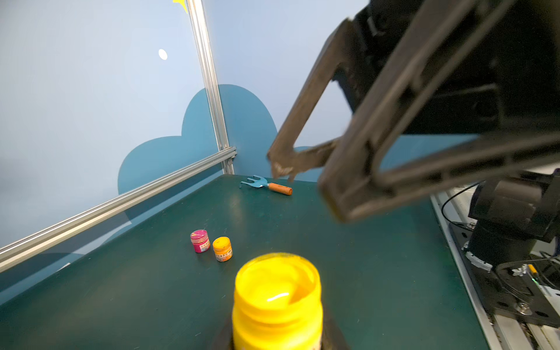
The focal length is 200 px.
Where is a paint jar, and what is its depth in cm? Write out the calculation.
Position in the image: (277, 323)
Edge pixels: (234, 301), (320, 301)
Size in pixels = 320 - 234 = 86 px
Physical size: about 2.8 cm
Distance = focal length * physical size / size in pixels = 200 * 2.8 / 86 = 6.5 cm
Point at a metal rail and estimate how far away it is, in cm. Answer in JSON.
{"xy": [115, 207], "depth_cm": 45.2}
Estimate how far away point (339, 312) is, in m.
0.272
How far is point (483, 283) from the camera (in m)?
0.286
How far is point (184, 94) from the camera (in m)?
0.613
